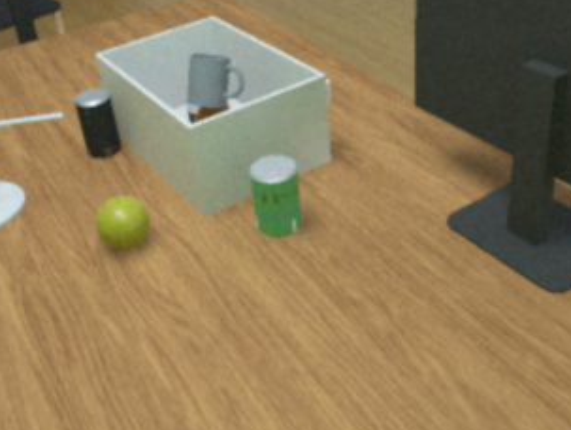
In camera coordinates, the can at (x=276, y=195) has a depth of 113.3 cm.
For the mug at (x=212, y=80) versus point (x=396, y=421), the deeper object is the mug at (x=212, y=80).
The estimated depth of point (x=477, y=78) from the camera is 109.8 cm.
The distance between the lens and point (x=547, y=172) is 103.1 cm.
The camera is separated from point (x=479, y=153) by 133.2 cm.
